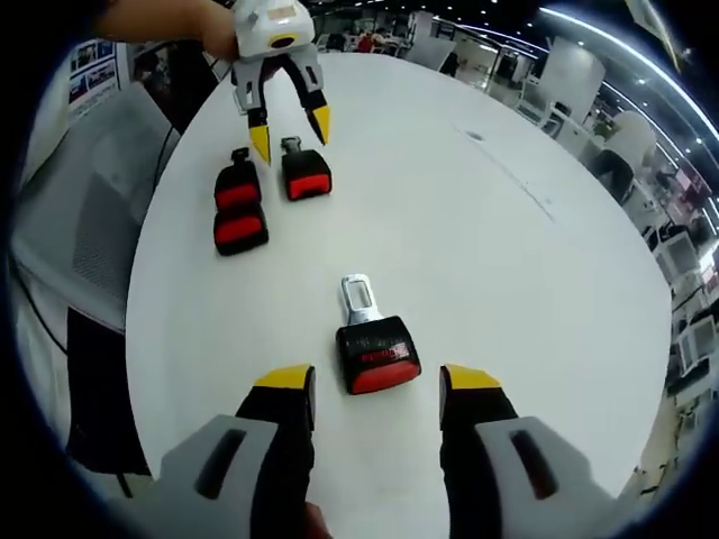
(1) Is the surface at x=412, y=293 more in the foreground than the surface at x=191, y=425?
Solution: no
(2) Need depth of the surface at x=560, y=295 from the camera. Answer in mm. Roughly is fine.
Solution: ~231 mm
(3) What is the depth value of the surface at x=406, y=318, in mm? Roughly is fine.
Solution: ~195 mm
(4) Give the depth of the surface at x=491, y=147 relative to the camera. Answer in mm. Roughly is fine.
Solution: ~438 mm
(5) Looking at this photo, would you say the surface at x=489, y=136 is nearer to the camera than the surface at x=328, y=266?
Solution: no
(6) How long would a straight line from the surface at x=560, y=295 to the surface at x=491, y=147 be, in mm? Roughly is fine.
Solution: ~374 mm
